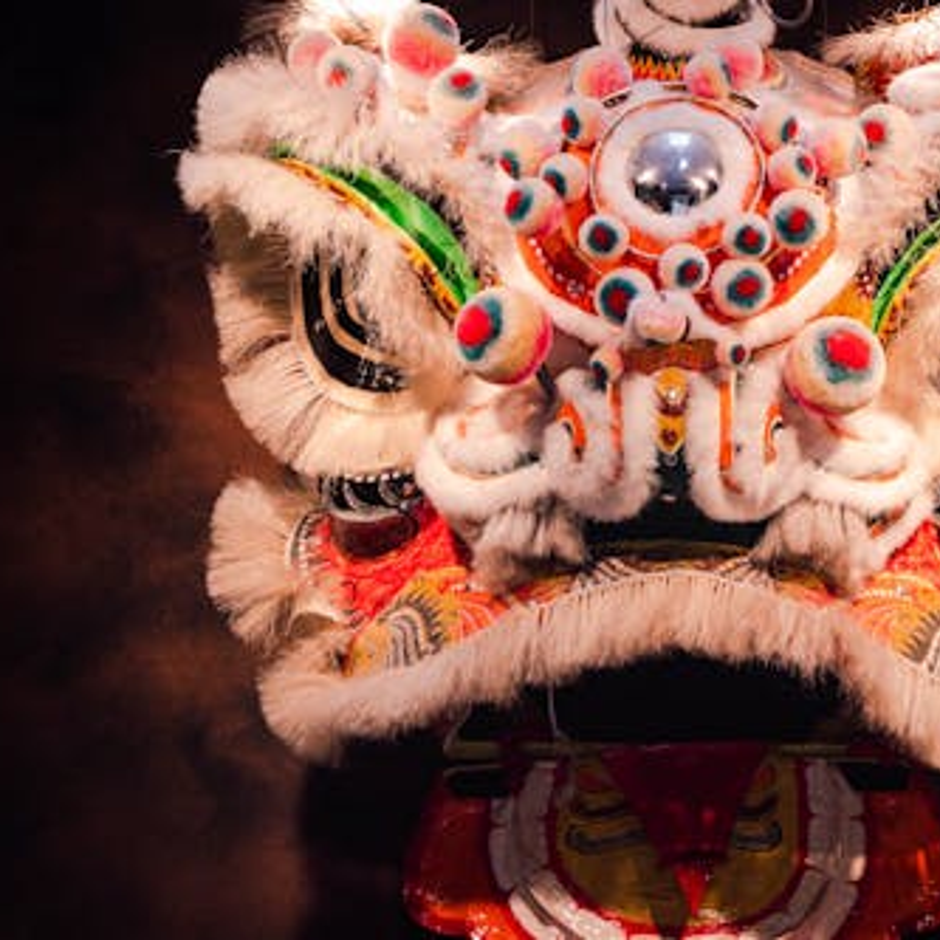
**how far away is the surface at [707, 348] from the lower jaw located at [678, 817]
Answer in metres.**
0.35

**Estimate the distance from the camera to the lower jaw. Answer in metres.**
1.51

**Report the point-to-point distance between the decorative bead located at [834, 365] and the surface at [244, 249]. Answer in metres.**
0.41

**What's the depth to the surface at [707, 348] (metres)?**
1.35

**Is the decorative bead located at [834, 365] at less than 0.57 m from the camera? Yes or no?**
no

